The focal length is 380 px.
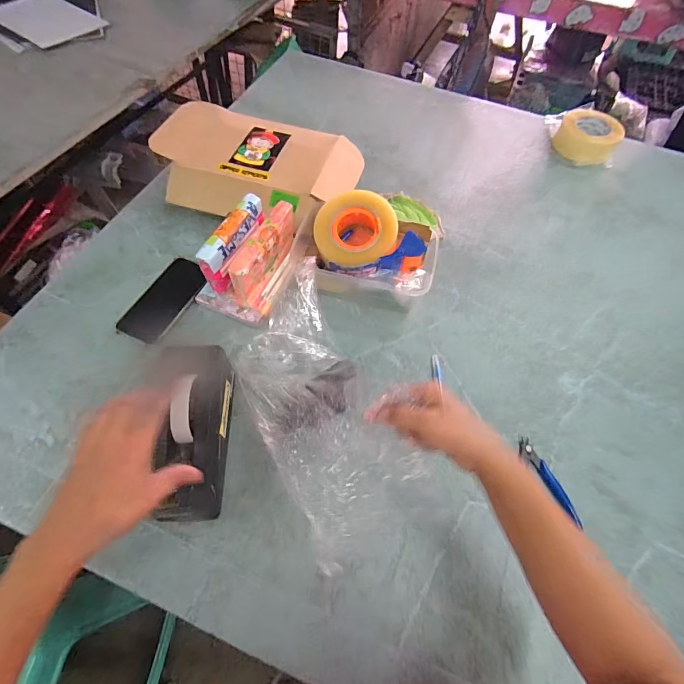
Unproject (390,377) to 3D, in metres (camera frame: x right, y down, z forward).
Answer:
(0.074, 0.054, 0.572)

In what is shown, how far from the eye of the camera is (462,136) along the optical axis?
2.876 ft

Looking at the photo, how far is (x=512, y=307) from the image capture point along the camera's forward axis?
0.644m

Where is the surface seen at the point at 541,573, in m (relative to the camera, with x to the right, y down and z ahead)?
(0.168, 0.194, 0.315)

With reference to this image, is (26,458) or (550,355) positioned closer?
(26,458)

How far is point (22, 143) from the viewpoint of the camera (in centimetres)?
105.6

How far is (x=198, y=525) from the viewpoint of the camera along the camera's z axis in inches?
18.47

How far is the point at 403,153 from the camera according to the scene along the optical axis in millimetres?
852

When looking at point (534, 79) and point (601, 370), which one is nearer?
point (601, 370)

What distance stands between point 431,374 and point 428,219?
0.336 meters

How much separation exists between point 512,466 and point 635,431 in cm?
38.9

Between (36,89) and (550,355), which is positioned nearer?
(550,355)

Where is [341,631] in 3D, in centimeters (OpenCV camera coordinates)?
(-0.1, 33.1, 42.9)

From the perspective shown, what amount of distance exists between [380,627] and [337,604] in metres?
0.053

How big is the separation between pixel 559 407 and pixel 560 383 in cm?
4.1

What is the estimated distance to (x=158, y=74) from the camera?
1.231 meters

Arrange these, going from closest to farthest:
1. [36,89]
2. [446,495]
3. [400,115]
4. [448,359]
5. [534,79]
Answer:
[446,495] → [448,359] → [400,115] → [36,89] → [534,79]

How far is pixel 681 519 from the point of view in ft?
1.683

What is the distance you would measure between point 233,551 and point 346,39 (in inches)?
90.03

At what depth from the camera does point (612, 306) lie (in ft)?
2.083

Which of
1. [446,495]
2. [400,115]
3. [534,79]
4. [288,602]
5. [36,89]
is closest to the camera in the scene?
[288,602]

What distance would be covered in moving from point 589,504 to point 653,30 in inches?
74.13

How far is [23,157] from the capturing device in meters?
1.051
